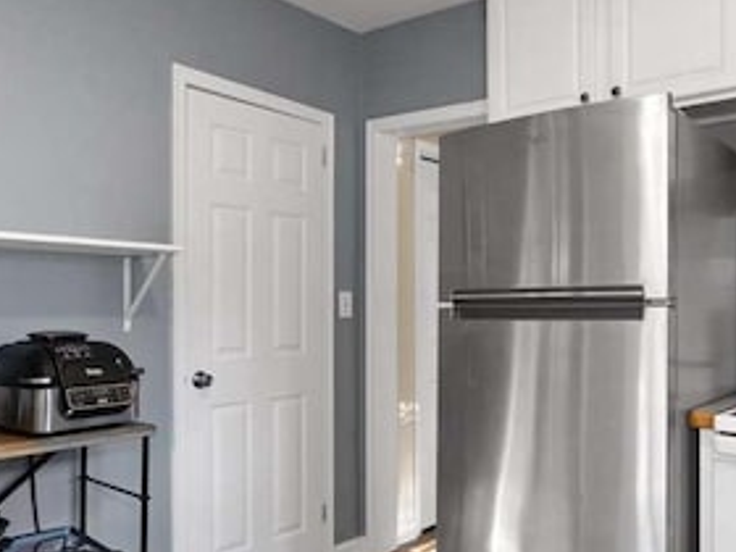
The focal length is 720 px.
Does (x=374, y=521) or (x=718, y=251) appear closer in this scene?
(x=718, y=251)

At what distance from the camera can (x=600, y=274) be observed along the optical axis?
186 centimetres

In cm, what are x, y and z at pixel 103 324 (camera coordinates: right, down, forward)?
(-91, 18, 255)

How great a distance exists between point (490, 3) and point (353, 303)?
1494mm

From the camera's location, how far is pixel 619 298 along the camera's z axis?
183cm

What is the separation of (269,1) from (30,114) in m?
1.21

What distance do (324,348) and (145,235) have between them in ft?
3.36

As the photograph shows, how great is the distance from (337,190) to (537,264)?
1.64 meters

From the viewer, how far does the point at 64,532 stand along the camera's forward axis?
2.32 meters

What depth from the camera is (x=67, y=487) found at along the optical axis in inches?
95.4

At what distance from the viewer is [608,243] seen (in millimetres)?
1853

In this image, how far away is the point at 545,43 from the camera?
253 cm

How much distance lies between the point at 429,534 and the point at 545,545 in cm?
214

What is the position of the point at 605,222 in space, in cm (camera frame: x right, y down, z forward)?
(62, -14, 186)

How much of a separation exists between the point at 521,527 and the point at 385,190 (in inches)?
76.4

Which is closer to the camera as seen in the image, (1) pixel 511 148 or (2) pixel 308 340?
(1) pixel 511 148

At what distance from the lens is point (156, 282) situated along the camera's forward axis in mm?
2712

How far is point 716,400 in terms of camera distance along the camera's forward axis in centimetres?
201

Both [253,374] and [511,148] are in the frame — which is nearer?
[511,148]

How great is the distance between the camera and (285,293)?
319cm

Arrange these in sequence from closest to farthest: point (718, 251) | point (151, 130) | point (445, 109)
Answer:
point (718, 251) → point (151, 130) → point (445, 109)

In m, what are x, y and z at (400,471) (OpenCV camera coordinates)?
(0.18, 1.05, 3.77)

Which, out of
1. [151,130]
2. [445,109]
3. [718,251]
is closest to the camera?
[718,251]
